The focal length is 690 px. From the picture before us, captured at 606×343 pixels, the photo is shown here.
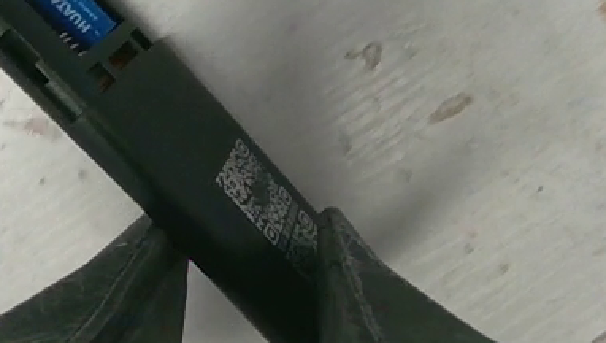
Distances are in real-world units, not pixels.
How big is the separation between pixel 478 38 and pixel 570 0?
23 mm

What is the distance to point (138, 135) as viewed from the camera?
0.13 m

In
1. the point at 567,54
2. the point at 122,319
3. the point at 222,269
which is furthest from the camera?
the point at 567,54

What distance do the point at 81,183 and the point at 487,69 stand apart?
101 millimetres

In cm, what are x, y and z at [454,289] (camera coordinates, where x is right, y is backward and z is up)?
(3.9, -18.2, -3.0)

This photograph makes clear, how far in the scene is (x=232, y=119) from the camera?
5.88 inches

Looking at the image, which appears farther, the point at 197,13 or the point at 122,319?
the point at 197,13

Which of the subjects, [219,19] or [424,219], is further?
[424,219]

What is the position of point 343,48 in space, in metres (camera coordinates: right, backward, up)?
(0.009, -0.159, 0.029)

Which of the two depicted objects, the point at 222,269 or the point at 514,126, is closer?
the point at 222,269

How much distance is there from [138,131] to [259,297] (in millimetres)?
42

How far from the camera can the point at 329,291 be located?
0.10 metres

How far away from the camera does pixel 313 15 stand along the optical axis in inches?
6.13

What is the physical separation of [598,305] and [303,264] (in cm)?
8.9

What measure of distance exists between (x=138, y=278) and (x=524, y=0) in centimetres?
10.9

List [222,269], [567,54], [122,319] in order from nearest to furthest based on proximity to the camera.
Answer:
[122,319] < [222,269] < [567,54]

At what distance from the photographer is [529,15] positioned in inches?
6.29

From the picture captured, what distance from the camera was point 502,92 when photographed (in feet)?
0.54

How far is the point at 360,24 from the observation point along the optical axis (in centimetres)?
15.7

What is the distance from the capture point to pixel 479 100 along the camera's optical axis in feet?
0.54

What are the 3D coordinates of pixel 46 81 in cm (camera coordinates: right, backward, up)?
(-4.6, -12.1, 1.6)

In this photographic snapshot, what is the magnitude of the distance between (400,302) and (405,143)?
80 mm

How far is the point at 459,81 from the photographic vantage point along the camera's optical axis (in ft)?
0.54
